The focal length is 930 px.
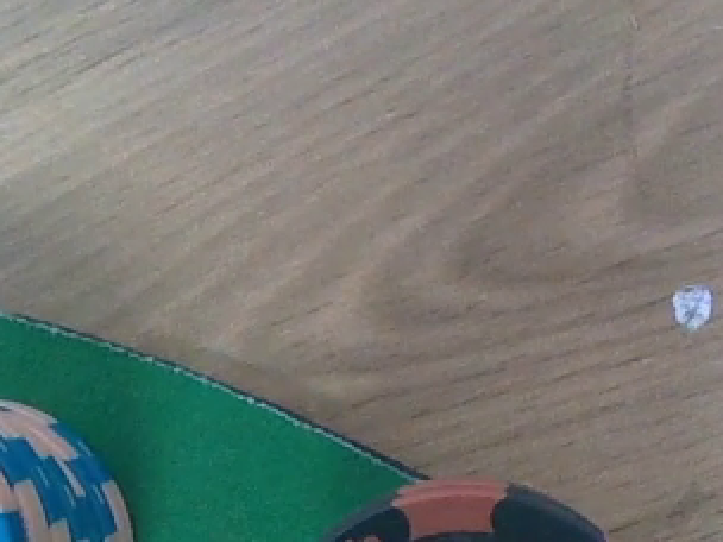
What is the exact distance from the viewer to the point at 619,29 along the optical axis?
4.33 inches

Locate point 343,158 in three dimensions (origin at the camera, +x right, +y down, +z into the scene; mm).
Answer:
(-2, -14, 116)

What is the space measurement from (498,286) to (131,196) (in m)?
0.05

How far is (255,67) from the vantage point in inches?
4.70

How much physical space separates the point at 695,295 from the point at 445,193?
32 mm

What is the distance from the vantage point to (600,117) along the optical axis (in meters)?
0.11

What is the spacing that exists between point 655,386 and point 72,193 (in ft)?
0.25

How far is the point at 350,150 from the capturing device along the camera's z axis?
4.58 inches

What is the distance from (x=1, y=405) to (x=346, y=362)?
4.2 centimetres

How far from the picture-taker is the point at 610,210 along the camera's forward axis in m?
0.11

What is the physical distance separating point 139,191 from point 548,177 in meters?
0.05

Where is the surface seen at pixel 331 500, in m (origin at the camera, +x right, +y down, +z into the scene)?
(-0.003, 0.028, 0.111)

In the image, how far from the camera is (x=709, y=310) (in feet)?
0.35

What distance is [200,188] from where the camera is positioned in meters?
0.12

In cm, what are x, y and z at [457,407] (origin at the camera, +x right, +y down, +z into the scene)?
(1.2, 1.7, 11.2)

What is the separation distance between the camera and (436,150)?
11.4 centimetres

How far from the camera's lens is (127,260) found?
12.2 cm

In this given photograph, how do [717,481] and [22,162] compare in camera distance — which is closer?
[717,481]
